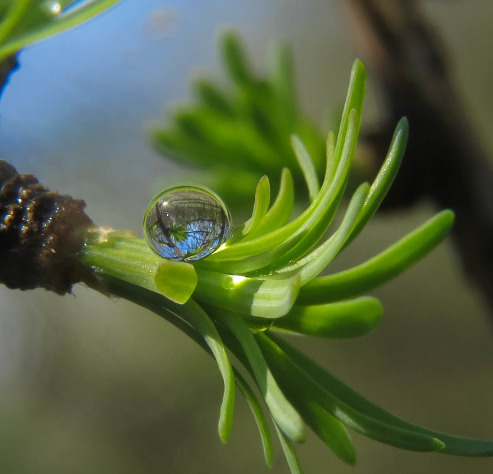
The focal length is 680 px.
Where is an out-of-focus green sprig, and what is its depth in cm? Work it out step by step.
Location: (242, 126)
Endpoints: (177, 160), (295, 96)
Apparent span = sqrt((295 - 177)**2 + (160 - 96)**2) = 134 px
Physical span ~ 1.4 cm
Distance = focal length * physical span / apparent span = 680 * 1.4 / 134 = 7.1 cm
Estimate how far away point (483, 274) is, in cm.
7.1
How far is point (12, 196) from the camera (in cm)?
3.9
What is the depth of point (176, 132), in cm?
7.0
